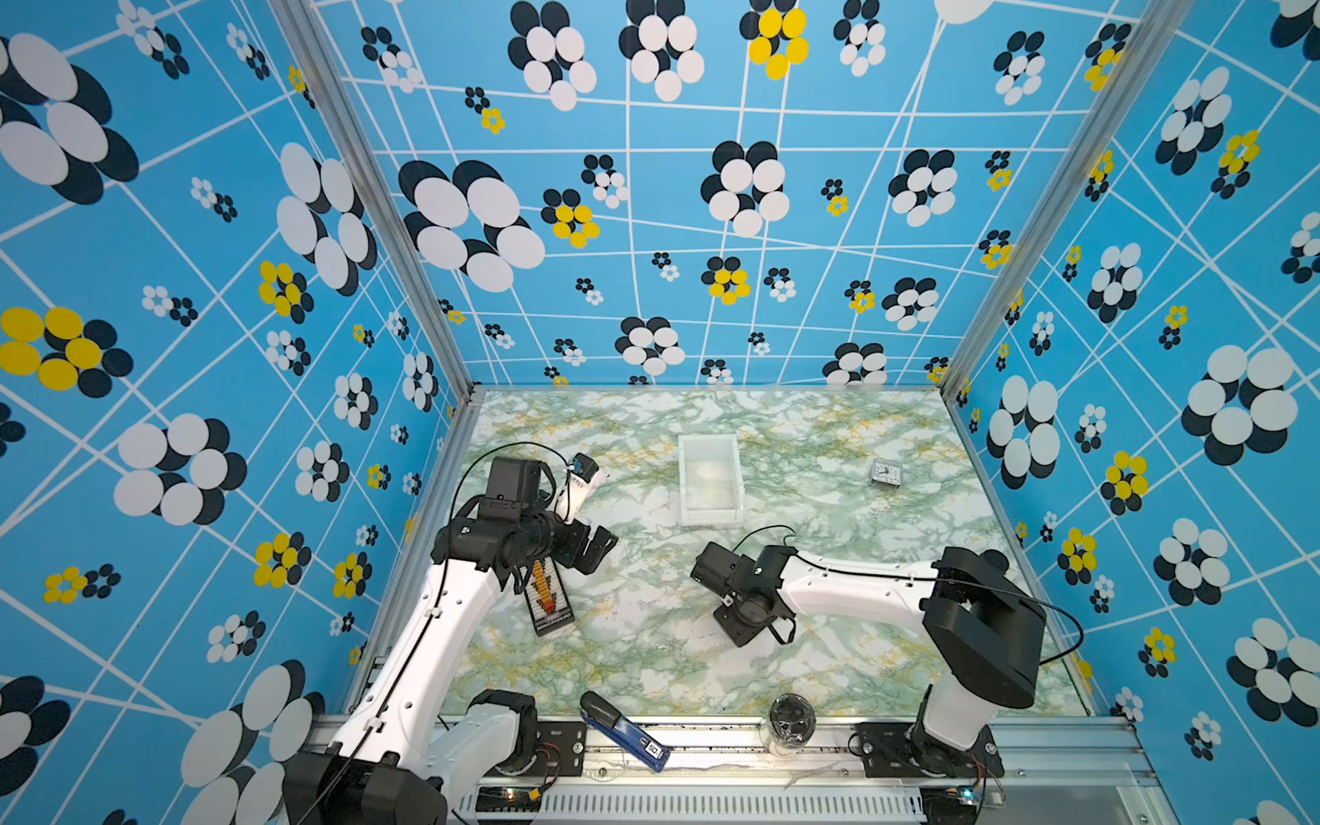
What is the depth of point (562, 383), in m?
1.257
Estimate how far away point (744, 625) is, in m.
0.766
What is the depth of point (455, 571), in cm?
50.6
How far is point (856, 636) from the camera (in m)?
0.858
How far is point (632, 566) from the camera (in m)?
0.942
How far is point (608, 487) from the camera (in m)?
1.053
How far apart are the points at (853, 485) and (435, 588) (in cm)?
82.5
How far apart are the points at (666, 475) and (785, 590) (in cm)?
50.5
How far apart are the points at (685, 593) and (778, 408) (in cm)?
50.3
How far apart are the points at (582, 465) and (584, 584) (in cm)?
32.8
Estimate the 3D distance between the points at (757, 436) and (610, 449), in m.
0.330
